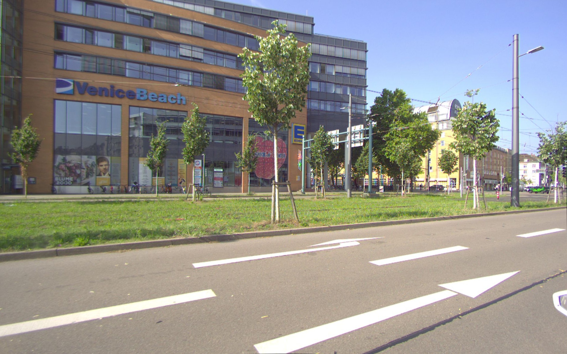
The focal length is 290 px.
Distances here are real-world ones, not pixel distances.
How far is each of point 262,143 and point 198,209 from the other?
29912mm

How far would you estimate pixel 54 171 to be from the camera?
109ft

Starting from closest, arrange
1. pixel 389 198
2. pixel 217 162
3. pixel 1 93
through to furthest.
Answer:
pixel 389 198 → pixel 1 93 → pixel 217 162

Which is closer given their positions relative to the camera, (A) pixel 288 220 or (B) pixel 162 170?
(A) pixel 288 220

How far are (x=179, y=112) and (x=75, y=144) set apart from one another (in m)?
12.7

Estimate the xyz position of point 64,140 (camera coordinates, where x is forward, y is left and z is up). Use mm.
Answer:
(33646, 25642, 4317)

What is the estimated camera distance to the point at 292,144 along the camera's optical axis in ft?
150

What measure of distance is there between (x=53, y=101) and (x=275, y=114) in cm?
3624

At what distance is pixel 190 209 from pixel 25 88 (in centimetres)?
3255

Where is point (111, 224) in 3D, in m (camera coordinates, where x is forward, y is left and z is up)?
(8.71, 5.22, -1.31)

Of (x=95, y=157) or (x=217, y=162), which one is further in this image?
(x=217, y=162)

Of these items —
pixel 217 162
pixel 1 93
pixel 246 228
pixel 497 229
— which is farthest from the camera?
pixel 217 162

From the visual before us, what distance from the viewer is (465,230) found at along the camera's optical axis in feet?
28.2

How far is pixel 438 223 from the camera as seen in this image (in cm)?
974

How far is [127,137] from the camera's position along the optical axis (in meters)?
35.7

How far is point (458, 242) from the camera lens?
22.7 feet

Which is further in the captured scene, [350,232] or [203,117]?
[203,117]

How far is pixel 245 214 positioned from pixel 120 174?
1152 inches

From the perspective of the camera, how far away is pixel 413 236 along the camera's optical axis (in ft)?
24.5

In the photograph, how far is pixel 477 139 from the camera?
14.8m

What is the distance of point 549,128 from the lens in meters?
21.2

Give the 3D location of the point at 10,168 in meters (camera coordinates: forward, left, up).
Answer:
(30.58, 28.99, 1.07)

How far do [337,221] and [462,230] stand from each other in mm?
3631
